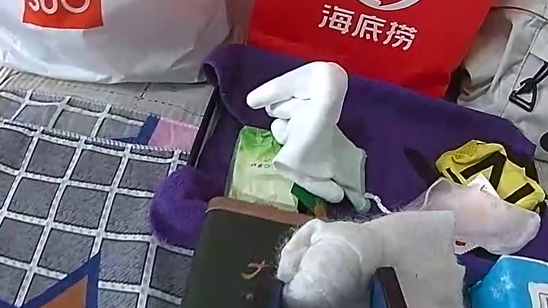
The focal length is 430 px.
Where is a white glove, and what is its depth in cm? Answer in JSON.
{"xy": [313, 121], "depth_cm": 29.7}
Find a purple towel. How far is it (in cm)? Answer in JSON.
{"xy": [403, 121], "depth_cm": 44.9}
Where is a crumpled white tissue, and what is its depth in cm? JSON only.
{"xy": [361, 266], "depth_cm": 11.8}
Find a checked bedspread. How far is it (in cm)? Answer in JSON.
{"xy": [43, 190], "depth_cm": 27.6}
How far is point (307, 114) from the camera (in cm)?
30.0
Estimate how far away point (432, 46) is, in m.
0.415
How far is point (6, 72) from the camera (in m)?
0.336
